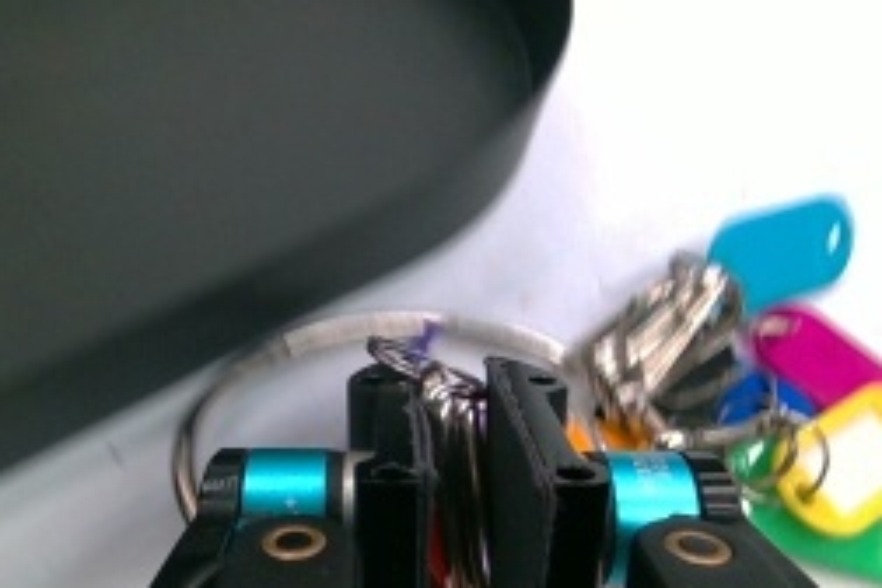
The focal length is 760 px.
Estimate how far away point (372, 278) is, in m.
0.167
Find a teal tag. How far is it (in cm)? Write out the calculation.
Position in the image: (782, 246)
Edge pixels: (769, 208), (801, 297)
Span in pixels = √((801 − 769)² + (297 − 208)²) = 95 px
True span ≈ 2.2 cm
Distance from the camera = focal length × true span ÷ span in pixels = 760 × 2.2 ÷ 95 = 17.6 cm
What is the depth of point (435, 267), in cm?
17.6
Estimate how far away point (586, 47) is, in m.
0.214
